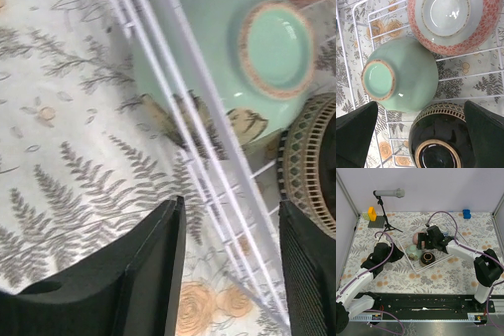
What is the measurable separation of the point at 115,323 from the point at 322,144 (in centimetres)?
22.9

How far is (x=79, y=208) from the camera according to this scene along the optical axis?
0.879 ft

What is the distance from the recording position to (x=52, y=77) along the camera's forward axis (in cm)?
25.9

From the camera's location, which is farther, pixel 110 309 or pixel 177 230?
pixel 177 230

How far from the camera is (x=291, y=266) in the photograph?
107mm

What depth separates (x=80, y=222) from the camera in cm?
26.8

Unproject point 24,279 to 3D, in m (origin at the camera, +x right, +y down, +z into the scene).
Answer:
(-0.079, 0.062, 0.257)

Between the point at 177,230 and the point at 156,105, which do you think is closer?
the point at 177,230

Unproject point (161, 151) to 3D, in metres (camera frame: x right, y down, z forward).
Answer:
(-0.003, -0.011, 0.288)

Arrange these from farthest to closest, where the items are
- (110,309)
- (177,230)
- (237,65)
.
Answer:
(237,65), (177,230), (110,309)

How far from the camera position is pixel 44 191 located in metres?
0.260

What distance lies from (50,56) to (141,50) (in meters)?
0.057

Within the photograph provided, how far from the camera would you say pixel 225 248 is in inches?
12.19

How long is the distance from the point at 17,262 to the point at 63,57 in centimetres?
12.0

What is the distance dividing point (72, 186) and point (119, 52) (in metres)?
0.088

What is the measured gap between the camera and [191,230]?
0.978ft

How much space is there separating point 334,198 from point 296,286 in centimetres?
18.3

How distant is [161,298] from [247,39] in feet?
0.503

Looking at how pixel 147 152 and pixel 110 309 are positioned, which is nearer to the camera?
pixel 110 309

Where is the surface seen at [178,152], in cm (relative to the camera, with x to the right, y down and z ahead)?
(0.8, -1.1, 29.3)

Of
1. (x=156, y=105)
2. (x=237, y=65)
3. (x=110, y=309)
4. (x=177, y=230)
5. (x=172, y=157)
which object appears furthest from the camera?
(x=172, y=157)

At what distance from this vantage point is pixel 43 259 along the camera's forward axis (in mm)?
261

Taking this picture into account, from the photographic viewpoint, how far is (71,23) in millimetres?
262
